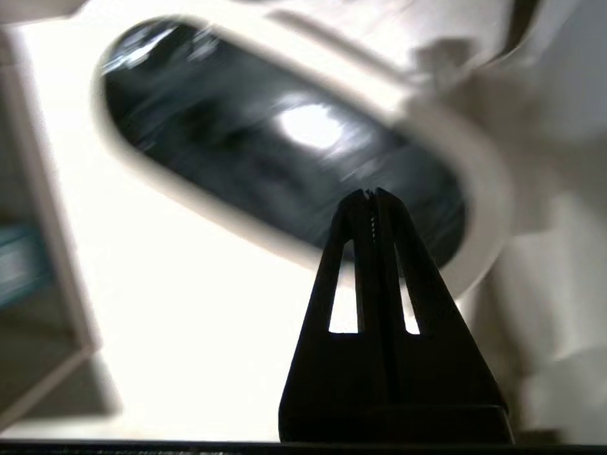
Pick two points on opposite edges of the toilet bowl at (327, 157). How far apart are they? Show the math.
True size ≈ 32.9 cm
Edges: (86, 33), (500, 247)
Size in pixels = √((500 - 86)² + (247 - 33)²) = 466 px
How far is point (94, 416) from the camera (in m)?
0.710
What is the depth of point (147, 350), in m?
0.679
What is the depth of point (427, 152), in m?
0.320
